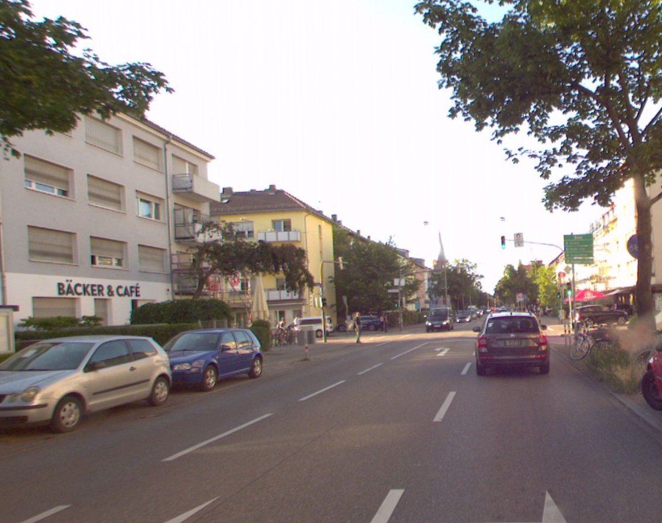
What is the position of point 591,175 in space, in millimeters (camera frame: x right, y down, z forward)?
(5509, -1873, 11393)

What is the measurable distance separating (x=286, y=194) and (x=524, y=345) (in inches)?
2077

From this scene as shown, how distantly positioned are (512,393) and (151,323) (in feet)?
66.7

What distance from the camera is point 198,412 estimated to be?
36.5 ft

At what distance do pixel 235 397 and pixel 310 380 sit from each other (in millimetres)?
2636

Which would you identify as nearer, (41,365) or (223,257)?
(41,365)

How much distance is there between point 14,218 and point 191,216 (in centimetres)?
1106

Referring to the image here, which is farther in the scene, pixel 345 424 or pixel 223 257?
pixel 223 257

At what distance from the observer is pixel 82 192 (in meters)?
30.3

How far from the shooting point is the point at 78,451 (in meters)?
8.48

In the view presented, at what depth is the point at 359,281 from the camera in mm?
60398

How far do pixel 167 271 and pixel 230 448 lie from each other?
97.4 ft

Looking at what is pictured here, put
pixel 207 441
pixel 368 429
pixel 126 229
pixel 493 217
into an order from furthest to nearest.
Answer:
pixel 493 217, pixel 126 229, pixel 207 441, pixel 368 429

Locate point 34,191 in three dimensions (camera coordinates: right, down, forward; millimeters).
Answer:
(-11169, -2599, 27650)

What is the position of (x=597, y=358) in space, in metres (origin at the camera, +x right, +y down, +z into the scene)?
(5.55, 1.98, 10.96)

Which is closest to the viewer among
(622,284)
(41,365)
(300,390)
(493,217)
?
(41,365)

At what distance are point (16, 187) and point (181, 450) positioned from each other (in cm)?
2226

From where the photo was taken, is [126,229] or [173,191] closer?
[126,229]

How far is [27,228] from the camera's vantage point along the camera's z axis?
1081 inches

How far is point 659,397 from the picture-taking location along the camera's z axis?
23.0 feet

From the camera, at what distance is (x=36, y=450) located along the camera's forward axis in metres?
9.01

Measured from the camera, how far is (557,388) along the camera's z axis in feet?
32.8

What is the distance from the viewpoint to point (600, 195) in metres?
10.9
